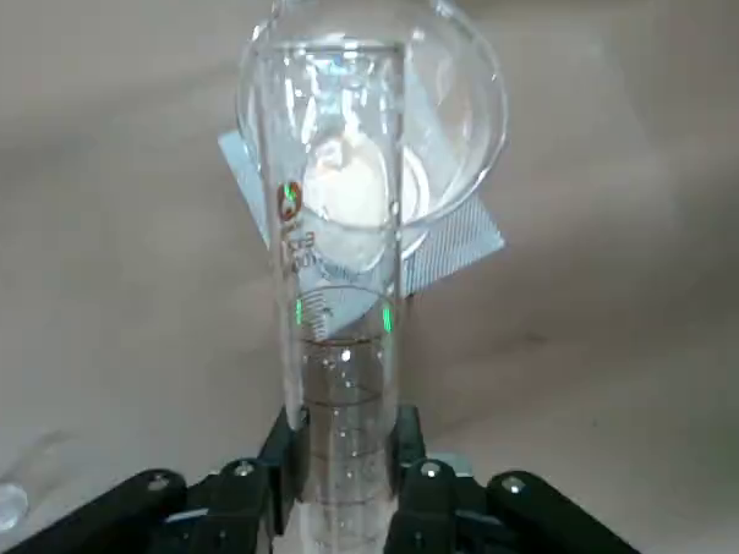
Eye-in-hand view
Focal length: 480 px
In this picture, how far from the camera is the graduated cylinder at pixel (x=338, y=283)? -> 10.1cm
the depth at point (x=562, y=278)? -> 41.7cm
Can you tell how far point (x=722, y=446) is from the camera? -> 41.0cm
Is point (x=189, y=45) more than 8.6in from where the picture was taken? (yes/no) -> yes
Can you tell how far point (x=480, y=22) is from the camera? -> 44.4cm
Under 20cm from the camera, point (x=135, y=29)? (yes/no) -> no
